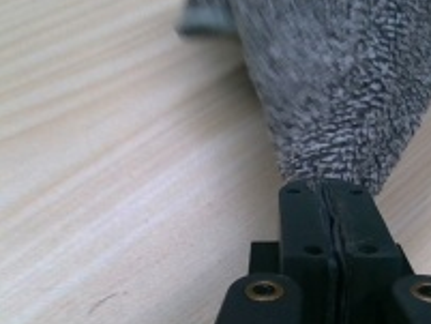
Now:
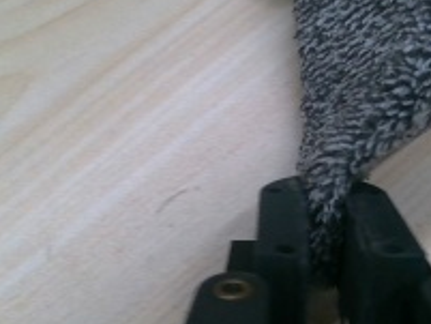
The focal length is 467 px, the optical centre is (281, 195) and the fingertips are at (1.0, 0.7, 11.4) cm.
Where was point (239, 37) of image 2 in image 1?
[171, 163]
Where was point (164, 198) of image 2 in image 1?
[95, 301]
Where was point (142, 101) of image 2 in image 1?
[83, 214]
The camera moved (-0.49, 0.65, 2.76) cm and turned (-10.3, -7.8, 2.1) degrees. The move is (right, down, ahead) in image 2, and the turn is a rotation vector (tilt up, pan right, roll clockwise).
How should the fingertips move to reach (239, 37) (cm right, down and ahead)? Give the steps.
Match in image 1: (171, 163)
Lens distortion: small
With the camera's turn undone = (171, 163) rotated by (10.3, 7.8, -2.1) degrees = (232, 81)
Parallax in y = 81 - 37 = 44 px
Pixels from centre = 81 - 195 = -114 px
Depth = (focal length × move down - pixels from centre × move ahead) / parallax = (467 × 0.65 - (-114) × 2.76) / 44 = (303.55 - (-314.64)) / 44 = 618.19 / 44 = 14.0 cm
Right of the camera = (x - centre x) × depth / focal length = (239 - 281) × 14.0 / 467 = -1.3 cm
Down from the camera = (y - centre y) × depth / focal length = (37 - 195) × 14.0 / 467 = -4.7 cm
Offset = (right, down, depth) - fingertips = (-1.3, -4.7, 14.0) - (1.0, 0.7, 11.4) = (-2.3, -5.4, 2.6) cm
Is that point where the fingertips would close? no
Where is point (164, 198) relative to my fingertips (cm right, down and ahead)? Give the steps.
Match in image 1: (95, 301)
Lens distortion: small
With the camera's turn undone = (95, 301) rotated by (10.3, 7.8, -2.1) degrees = (171, 218)
Parallax in y = 218 - 198 = 20 px
Pixels from centre = 218 - 195 = 23 px
Depth = (focal length × move down - pixels from centre × move ahead) / parallax = (467 × 0.65 - 23 × 2.76) / 20 = (303.55 - 63.48) / 20 = 240.07 / 20 = 12.0 cm
Right of the camera = (x - centre x) × depth / focal length = (164 - 281) × 12.0 / 467 = -3.0 cm
Down from the camera = (y - centre y) × depth / focal length = (198 - 195) × 12.0 / 467 = 0.1 cm
Offset = (right, down, depth) - fingertips = (-3.0, 0.1, 12.0) - (1.0, 0.7, 11.4) = (-4.0, -0.6, 0.6) cm
Is that point where the fingertips would close? maybe
